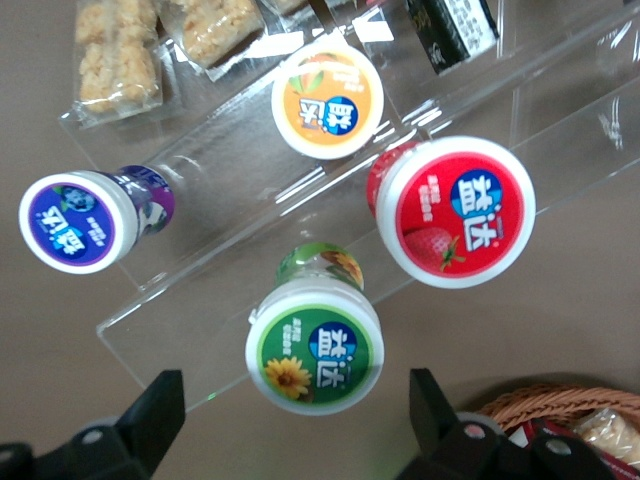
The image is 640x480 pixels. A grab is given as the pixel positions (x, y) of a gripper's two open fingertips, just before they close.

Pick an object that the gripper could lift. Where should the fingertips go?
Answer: [[281, 162], [385, 57]]

